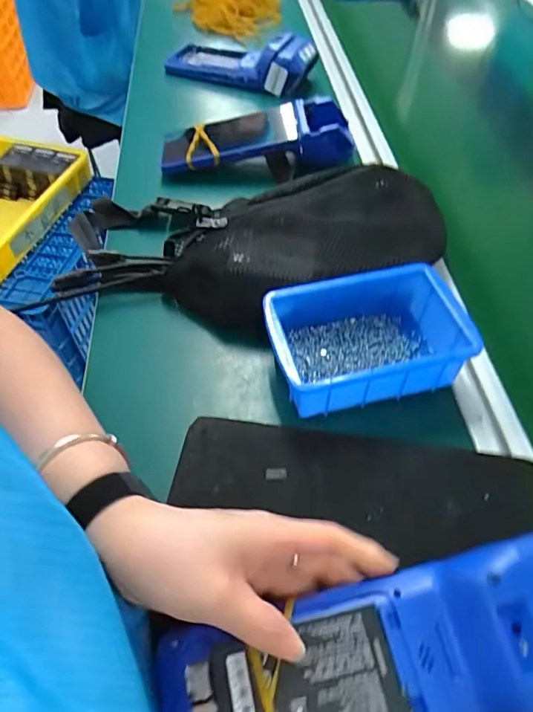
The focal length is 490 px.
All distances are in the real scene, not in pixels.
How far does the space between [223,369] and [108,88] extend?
0.897 metres

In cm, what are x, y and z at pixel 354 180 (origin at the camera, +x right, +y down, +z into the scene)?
(8.2, -16.4, 46.1)

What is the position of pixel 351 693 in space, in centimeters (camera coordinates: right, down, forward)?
(4.2, 16.9, 24.7)

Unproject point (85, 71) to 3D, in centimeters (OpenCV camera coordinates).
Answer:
(-37.2, -58.4, 101.8)

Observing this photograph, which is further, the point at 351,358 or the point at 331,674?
the point at 351,358

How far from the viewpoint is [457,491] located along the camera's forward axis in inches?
13.27

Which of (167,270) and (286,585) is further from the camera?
(167,270)

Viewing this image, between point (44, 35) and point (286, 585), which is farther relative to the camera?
point (44, 35)

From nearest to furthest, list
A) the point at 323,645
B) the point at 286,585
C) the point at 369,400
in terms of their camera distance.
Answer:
1. the point at 323,645
2. the point at 286,585
3. the point at 369,400

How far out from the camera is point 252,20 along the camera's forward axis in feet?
2.650

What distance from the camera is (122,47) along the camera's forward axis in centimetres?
99.4

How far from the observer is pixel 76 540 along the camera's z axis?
22.2cm

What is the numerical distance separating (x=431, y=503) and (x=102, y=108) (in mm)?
1095

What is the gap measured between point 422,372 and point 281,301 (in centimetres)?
12.0

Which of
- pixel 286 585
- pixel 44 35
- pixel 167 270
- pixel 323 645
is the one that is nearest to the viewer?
pixel 323 645

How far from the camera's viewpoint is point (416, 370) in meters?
0.355

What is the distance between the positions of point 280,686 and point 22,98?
6.584 feet

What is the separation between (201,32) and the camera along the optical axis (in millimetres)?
795

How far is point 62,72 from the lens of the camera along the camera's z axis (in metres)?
1.026

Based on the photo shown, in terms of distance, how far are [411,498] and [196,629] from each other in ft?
0.530

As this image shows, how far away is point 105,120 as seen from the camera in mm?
1117

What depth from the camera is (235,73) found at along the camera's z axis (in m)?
0.693

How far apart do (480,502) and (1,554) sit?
28.4 cm
